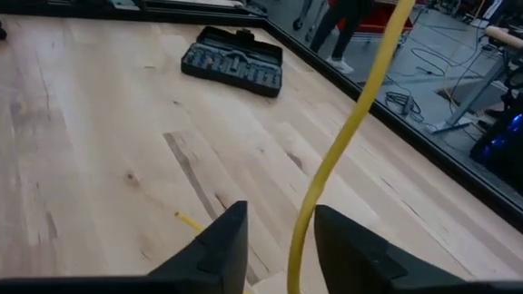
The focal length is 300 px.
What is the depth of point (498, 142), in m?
2.02
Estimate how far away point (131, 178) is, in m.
0.28
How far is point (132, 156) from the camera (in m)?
0.30
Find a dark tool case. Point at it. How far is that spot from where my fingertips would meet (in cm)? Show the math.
Where the fingertips would meet: pixel (284, 214), depth ≈ 10.9 cm
Dark tool case: pixel (227, 58), depth ≈ 47.9 cm
Ahead = object depth - fingertip depth = 47.9 - 10.9 = 37.0 cm
Right of the fingertips ≈ -5.7 cm
Down from the fingertips ≈ -19.2 cm
Distance = sqrt(ahead^2 + right^2 + down^2) = sqrt(37.0^2 + (-5.7)^2 + (-19.2)^2) = 42.1 cm
